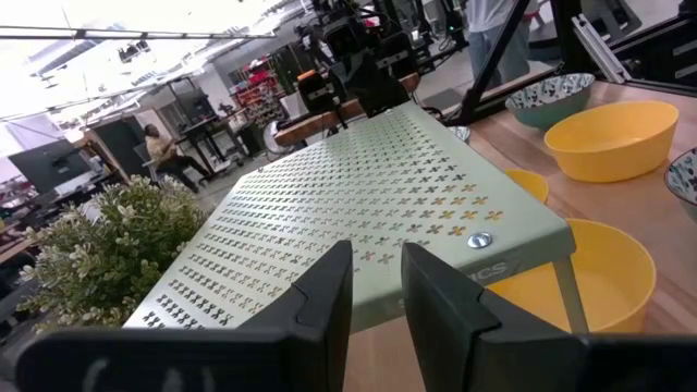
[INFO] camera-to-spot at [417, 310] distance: 89mm.
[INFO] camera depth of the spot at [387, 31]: 533mm.
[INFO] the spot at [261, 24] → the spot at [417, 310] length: 4663mm.
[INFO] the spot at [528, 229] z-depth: 117mm.
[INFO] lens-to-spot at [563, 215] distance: 342mm.
